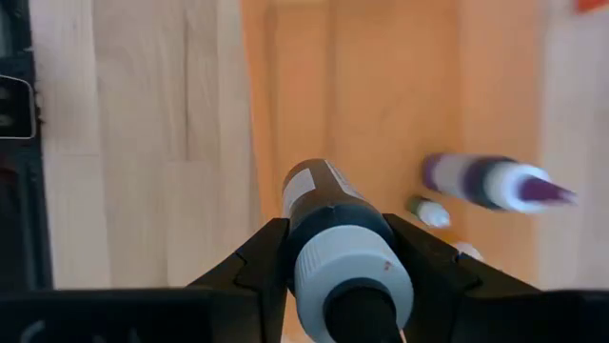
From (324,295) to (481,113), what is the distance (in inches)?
10.20

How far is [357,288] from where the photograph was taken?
0.066 m

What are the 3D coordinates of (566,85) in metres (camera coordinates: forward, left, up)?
(0.271, -0.232, 0.078)

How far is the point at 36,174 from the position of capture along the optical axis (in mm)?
240

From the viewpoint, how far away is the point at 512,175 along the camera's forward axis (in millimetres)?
173

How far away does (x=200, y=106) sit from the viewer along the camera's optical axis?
0.805ft

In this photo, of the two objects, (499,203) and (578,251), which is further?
(578,251)

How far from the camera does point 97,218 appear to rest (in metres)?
0.247

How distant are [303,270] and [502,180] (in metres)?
0.155

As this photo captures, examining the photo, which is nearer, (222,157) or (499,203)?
(499,203)

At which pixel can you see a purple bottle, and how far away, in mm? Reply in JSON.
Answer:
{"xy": [490, 181], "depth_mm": 183}

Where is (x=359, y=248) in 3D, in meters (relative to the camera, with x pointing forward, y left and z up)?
(0.069, -0.012, -0.017)

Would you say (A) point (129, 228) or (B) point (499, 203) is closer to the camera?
(B) point (499, 203)

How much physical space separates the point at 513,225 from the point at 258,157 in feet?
0.777

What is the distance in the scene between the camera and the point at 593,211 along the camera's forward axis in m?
0.284

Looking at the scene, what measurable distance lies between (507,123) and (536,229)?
0.102 m

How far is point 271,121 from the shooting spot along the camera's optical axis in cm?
25.1

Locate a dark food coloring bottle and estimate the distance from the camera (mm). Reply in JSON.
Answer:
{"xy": [322, 202], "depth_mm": 91}

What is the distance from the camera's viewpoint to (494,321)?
0.050 metres
